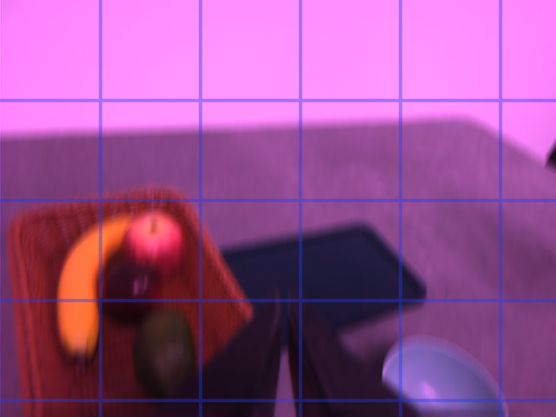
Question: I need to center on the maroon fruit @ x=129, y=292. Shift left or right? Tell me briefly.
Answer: Left, as far as I can tell.

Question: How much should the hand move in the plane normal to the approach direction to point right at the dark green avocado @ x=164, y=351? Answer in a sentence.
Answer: I'd say 106 mm to the left and 168 mm down.

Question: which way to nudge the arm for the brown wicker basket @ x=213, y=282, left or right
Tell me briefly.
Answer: Looks like left.

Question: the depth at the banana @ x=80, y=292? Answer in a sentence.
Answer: It's roughly 392 mm from the lens.

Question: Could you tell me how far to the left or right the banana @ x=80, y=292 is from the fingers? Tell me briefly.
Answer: For the banana @ x=80, y=292: 203 mm to the left.

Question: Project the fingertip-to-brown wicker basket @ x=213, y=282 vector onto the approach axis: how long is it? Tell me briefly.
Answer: About 274 mm, forward only.

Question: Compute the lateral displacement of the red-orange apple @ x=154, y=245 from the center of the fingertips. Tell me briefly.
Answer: 143 mm to the left, approximately.

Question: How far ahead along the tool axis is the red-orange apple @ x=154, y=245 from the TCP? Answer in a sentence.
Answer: The red-orange apple @ x=154, y=245 is 285 mm ahead.

